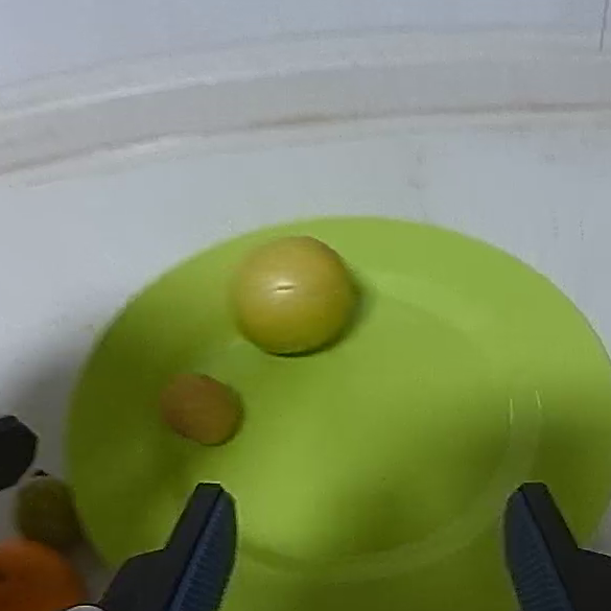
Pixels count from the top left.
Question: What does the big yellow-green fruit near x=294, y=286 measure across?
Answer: 2.0 inches.

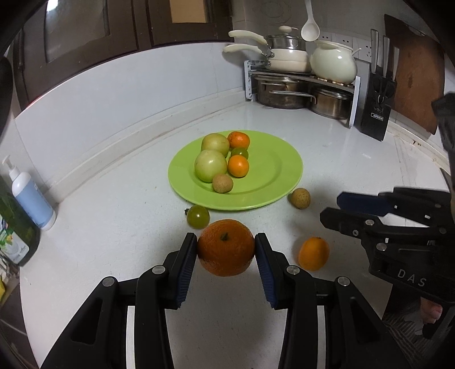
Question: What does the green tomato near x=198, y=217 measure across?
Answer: 1.1 inches.

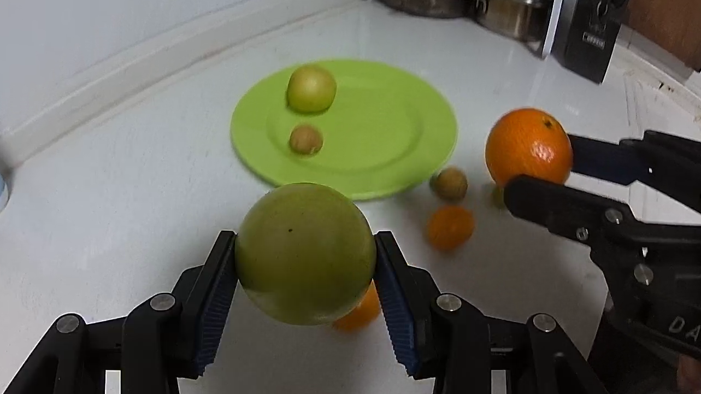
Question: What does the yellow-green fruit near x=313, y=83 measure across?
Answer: 1.9 inches.

